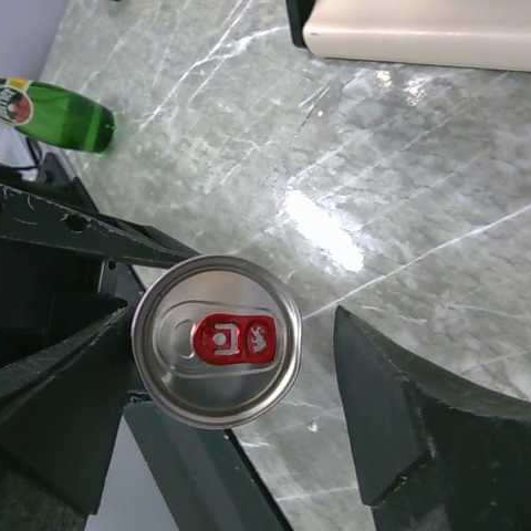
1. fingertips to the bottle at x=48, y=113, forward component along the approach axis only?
That'd be 13.9 inches.
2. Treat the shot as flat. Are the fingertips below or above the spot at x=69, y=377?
The fingertips appear above the spot at x=69, y=377 in the shot.
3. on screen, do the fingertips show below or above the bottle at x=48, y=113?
In the image, the fingertips are below the bottle at x=48, y=113.
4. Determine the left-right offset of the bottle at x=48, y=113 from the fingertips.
Probably 8.8 inches to the left.
